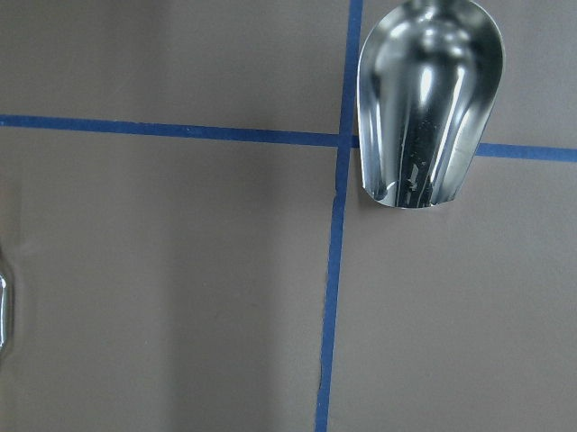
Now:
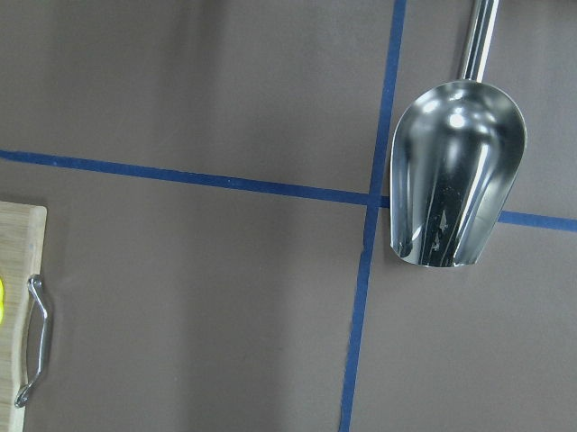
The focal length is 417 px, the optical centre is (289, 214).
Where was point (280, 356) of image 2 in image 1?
[255, 313]
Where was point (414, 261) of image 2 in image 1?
[390, 203]
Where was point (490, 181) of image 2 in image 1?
[468, 109]
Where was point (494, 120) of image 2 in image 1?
[469, 38]
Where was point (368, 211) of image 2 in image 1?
[339, 152]
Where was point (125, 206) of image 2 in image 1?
[80, 164]
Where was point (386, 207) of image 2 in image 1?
[357, 147]
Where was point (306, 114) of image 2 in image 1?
[267, 51]
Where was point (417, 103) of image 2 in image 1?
[383, 25]
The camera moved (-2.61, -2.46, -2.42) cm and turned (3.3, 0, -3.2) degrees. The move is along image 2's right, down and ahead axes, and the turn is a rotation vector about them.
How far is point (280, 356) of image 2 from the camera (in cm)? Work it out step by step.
Same point in image 1: (255, 313)
Lens distortion: small
Without the rotation = (255, 313) rotated by (-3.3, 0, 3.2) degrees = (248, 337)
Shift in x = 248 - 280 = -32 px
Pixels from centre = 248 - 289 = -41 px
Depth = (focal length * move right - pixels from centre * move ahead) / shift = (417 * (-2.61) - (-41) * (-2.42)) / (-32) = (-1088.37 - 99.22) / (-32) = -1187.59 / (-32) = 37.1 cm
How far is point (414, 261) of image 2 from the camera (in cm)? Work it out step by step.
Same point in image 1: (390, 203)
Lens distortion: small
Without the rotation = (390, 203) rotated by (-3.3, 0, 3.2) degrees = (390, 233)
Shift in y = 233 - 261 = -28 px
Pixels from centre = 233 - 214 = 19 px
Depth = (focal length * move down - pixels from centre * move ahead) / shift = (417 * (-2.46) - 19 * (-2.42)) / (-28) = (-1025.82 - (-45.98)) / (-28) = -979.84 / (-28) = 35.0 cm
